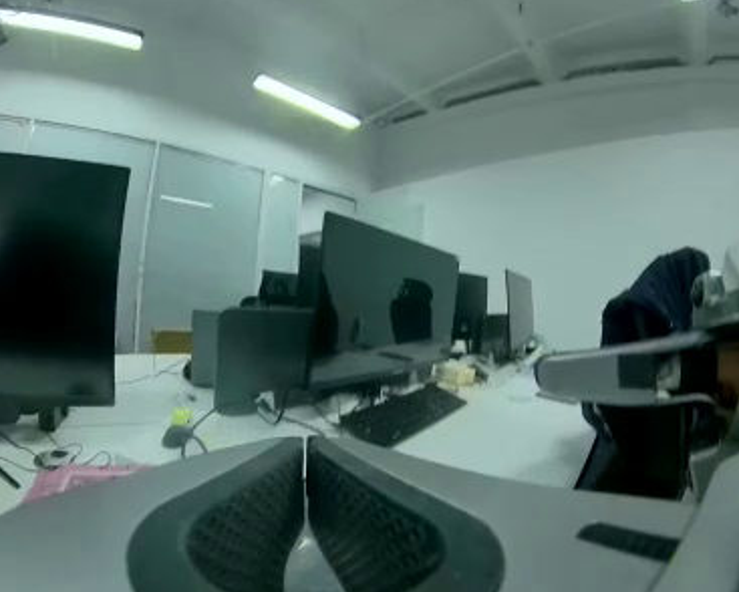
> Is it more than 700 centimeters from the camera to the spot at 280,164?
no
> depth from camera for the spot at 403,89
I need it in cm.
348.2
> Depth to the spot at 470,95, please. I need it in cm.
376.6
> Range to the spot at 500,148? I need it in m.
3.530
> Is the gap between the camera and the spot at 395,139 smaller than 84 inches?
no
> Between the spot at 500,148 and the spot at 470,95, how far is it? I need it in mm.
963
